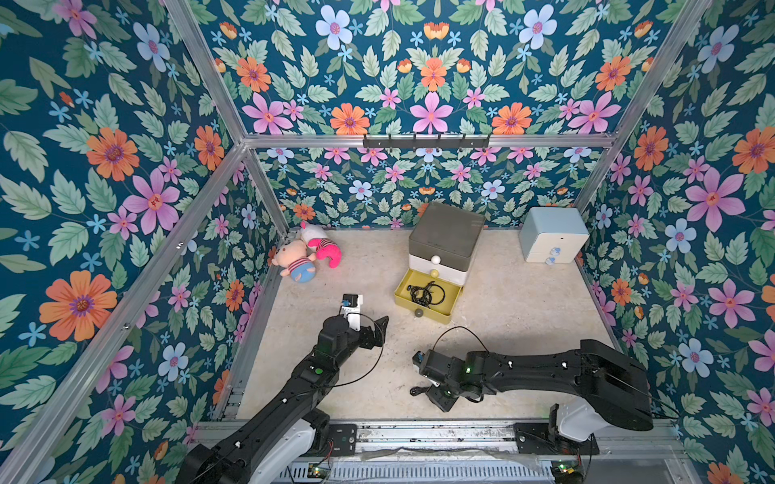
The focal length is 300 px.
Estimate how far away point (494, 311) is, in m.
0.992
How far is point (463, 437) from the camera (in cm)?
76.5
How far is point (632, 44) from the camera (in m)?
0.764
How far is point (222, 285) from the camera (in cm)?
89.4
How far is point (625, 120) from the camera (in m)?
0.895
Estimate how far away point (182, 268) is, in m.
0.743
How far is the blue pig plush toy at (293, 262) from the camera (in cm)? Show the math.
Opposite edges: (279, 274), (307, 251)
True size ≈ 12.5 cm
Size in pixels = √((307 − 279)² + (274 − 251)²) = 36 px
Depth = focal length × true size ÷ size in pixels = 300 × 12.5 ÷ 36 = 104.2 cm
